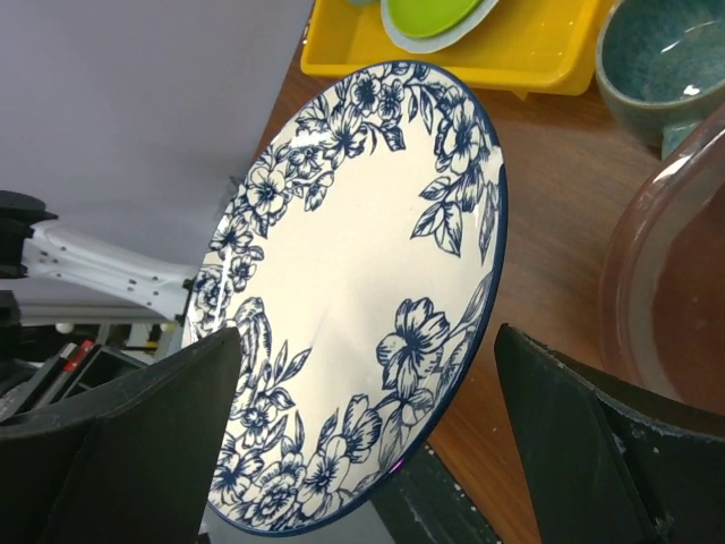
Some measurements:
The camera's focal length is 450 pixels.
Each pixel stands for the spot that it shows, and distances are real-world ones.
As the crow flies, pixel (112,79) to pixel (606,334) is 68.4 centimeters.
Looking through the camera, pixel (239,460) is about 20.3 centimeters away.
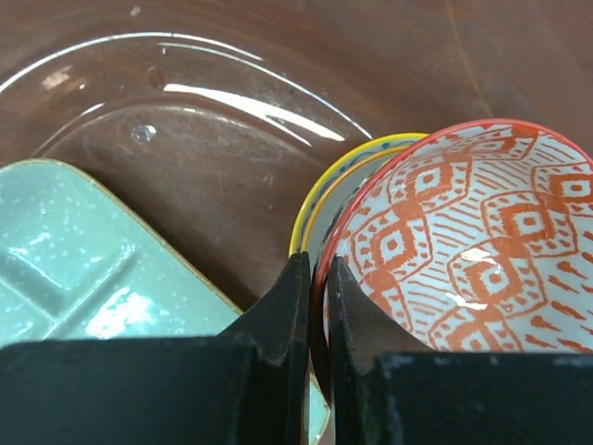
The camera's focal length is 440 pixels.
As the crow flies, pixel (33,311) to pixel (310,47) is 20.3 centimeters.
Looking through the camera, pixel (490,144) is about 15.4 centimeters away.
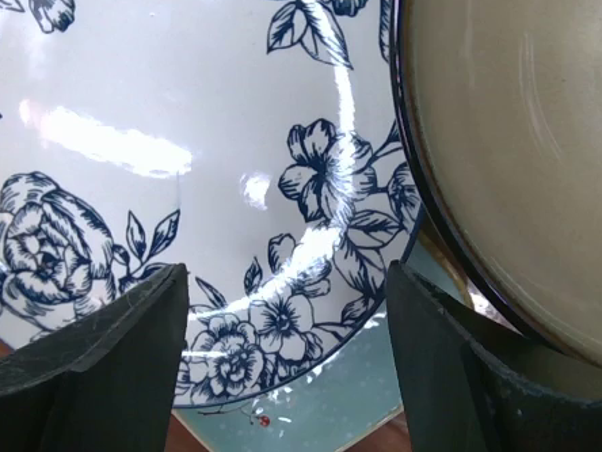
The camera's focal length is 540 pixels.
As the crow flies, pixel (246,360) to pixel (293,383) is 4.1 centimeters.
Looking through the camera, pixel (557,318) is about 10.2 centimeters away.
